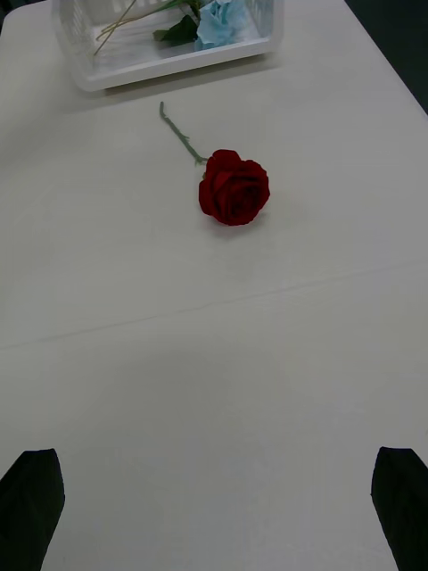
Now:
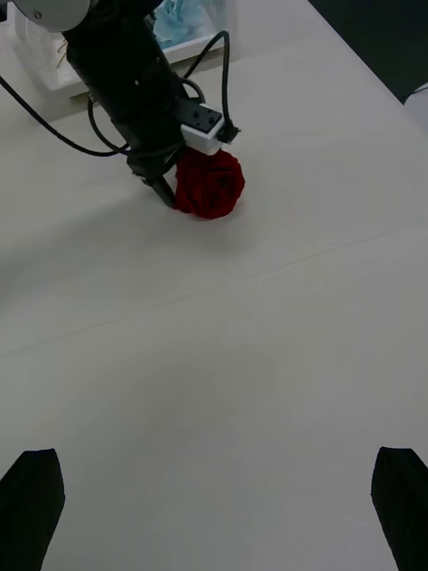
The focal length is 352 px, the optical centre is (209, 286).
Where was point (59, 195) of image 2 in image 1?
[86, 188]
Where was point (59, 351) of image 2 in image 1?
[75, 347]
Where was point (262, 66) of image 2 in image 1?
[302, 78]
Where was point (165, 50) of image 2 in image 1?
[206, 51]
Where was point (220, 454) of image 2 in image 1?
[227, 469]
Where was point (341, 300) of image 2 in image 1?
[360, 328]
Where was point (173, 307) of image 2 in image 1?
[192, 316]
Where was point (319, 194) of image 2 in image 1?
[348, 217]
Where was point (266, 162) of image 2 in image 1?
[297, 178]
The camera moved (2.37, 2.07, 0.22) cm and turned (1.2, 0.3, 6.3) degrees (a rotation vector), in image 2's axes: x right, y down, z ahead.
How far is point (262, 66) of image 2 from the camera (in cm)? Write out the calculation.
Same point in image 1: (302, 78)
Lens distortion: small
Corrected for the turn = (302, 78) rotated by (-1.2, -0.3, -6.3) degrees = (276, 79)
Shift in x = 276 − 262 = 14 px
Pixels from centre = 276 − 209 = 67 px
Depth = (focal length × move right − pixels from centre × move ahead) / shift = (352 × 2.37 − 67 × 0.22) / 14 = (834.24 − 14.74) / 14 = 819.5 / 14 = 58.5 cm
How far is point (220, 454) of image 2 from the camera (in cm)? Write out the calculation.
Same point in image 1: (227, 469)
Lens distortion: small
Corrected for the turn = (227, 469) rotated by (-1.2, -0.3, -6.3) degrees = (246, 475)
Shift in x = 246 − 220 = 26 px
Pixels from centre = 246 − 209 = 37 px
Depth = (focal length × move right − pixels from centre × move ahead) / shift = (352 × 2.37 − 37 × 0.22) / 26 = (834.24 − 8.14) / 26 = 826.1 / 26 = 31.8 cm
